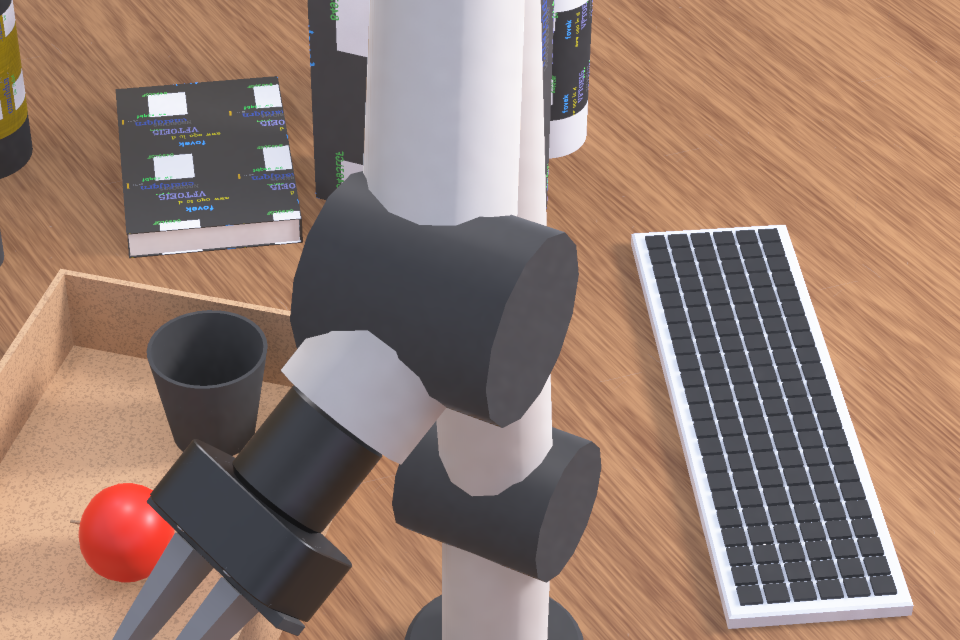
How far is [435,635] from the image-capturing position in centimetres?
159.4

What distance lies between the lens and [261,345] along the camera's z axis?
1.752 meters

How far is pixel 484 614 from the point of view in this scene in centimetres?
152.1

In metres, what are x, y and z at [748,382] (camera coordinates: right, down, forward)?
(0.206, 0.048, 1.823)

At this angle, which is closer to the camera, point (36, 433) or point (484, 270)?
point (484, 270)

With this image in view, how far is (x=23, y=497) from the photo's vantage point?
1.737 m

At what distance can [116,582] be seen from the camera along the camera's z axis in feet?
5.487

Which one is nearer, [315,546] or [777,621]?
[315,546]

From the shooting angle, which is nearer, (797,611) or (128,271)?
(797,611)

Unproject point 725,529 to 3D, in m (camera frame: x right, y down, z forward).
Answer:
(0.176, 0.150, 1.699)

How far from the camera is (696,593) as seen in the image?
5.493ft

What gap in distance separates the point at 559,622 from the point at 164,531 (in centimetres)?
28.2

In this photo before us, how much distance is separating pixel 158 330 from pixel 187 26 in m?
0.550

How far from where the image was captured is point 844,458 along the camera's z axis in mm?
1757

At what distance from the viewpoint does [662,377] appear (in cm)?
185.0

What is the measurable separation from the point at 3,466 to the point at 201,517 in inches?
28.60

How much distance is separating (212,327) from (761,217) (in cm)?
50.4
